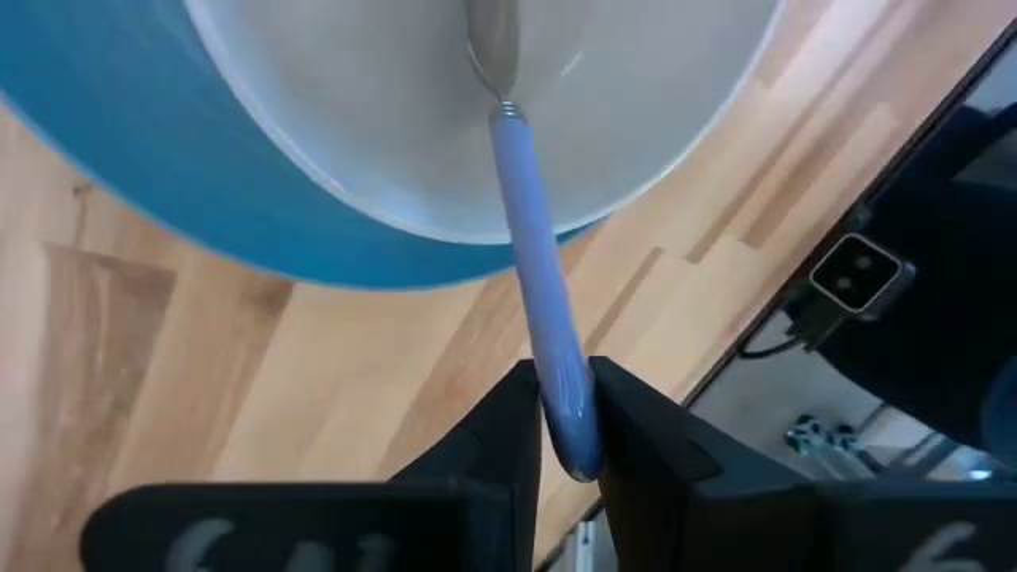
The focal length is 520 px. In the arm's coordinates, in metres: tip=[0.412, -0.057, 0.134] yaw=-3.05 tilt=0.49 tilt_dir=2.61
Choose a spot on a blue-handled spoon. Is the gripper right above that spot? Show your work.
Blue-handled spoon: at (533, 270)
Where the gripper would land: (472, 254)
Gap right in the picture ≈ -0.004 m
Gap up in the picture ≈ 0.024 m, after correcting for the viewing angle (in raw pixels, the point is below the landing spot)
Picture right, in the arm's axes = (cos(yaw), sin(yaw)) = (cos(-3.05), sin(-3.05)) = (-0.996, -0.091)
Picture up, in the arm's axes = (-sin(yaw), cos(yaw)) = (0.091, -0.996)
Move = gap right × picture right + gap up × picture up = -0.004 × (-0.996, -0.091) + 0.024 × (0.091, -0.996) = (0.006, -0.024) m
Target = tip + move = (0.412, -0.057) + (0.006, -0.024) = (0.418, -0.081) m
Length of the move = √(0.006² + (-0.024)²) = 0.025 m
Lined up (within 0.02 m)? 0.025 ≥ 0.02, so no
